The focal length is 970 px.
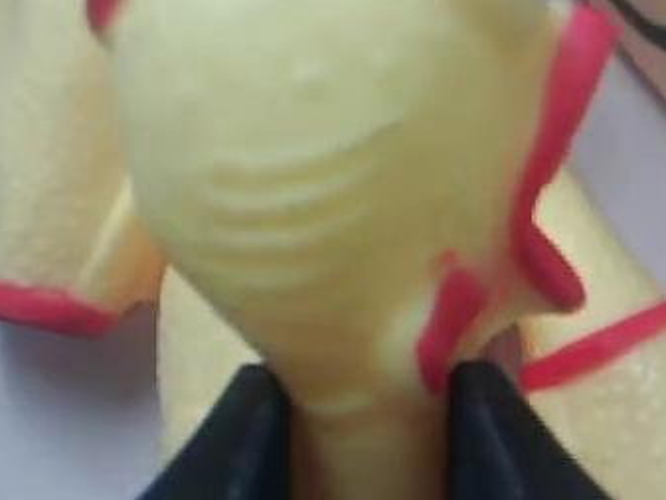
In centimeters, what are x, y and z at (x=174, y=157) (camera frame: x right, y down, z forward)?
(-1.6, -0.9, 9.9)

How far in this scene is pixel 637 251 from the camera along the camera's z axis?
0.293 meters

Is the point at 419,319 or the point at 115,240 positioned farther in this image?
the point at 115,240

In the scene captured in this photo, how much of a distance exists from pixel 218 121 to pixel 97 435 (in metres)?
0.221

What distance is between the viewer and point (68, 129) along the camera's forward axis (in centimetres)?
25.1

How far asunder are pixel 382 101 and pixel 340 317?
0.024 m

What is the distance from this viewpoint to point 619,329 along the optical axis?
23.3 cm

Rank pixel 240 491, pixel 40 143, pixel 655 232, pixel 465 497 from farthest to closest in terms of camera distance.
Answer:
pixel 655 232 > pixel 40 143 > pixel 465 497 > pixel 240 491

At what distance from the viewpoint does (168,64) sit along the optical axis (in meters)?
0.097

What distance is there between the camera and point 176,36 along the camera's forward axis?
0.096 meters

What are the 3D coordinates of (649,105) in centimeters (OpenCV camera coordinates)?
(9.9, -4.5, 30.0)

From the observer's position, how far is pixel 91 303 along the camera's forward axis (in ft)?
0.862

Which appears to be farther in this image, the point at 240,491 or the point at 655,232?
the point at 655,232

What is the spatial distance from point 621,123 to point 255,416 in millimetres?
226

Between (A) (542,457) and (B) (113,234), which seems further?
(B) (113,234)

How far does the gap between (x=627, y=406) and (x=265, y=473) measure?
0.147 metres

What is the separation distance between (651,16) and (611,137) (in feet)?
0.149

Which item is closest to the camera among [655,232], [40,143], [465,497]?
[465,497]

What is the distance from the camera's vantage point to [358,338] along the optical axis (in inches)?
4.16

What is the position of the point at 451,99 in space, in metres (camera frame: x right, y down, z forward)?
(0.012, -0.015, 0.097)

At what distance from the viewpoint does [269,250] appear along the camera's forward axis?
0.099 meters

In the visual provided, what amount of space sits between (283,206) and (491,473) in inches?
1.31

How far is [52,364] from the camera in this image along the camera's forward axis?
30.4 cm
